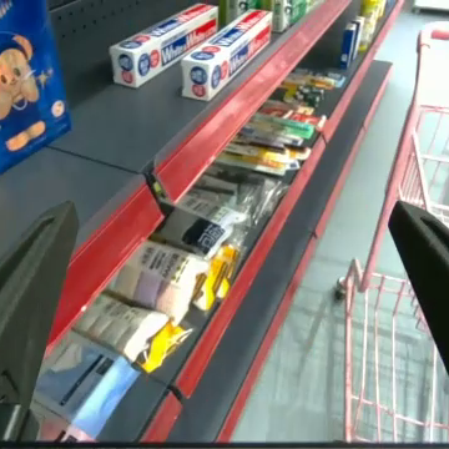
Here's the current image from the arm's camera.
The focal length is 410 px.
[request] Planning a pinch grasp on the white pack @ <146, 54>: how wide is it? No need to be exact.
[reply] Approximately 2 inches.
[request] Estimate how far from the lens the white pack @ <146, 54> is. No need to be exact.
[reply] Roughly 20 inches from the viewpoint.
